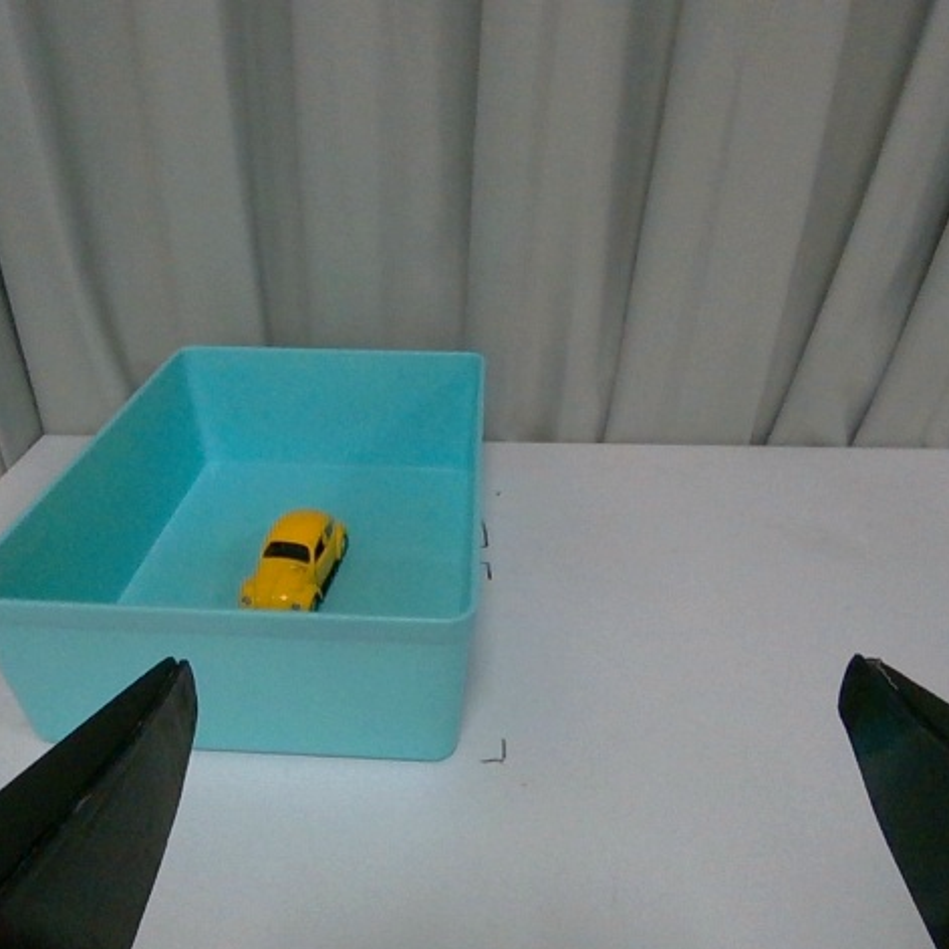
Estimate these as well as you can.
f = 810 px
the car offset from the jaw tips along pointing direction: 32.7 cm
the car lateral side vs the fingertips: left
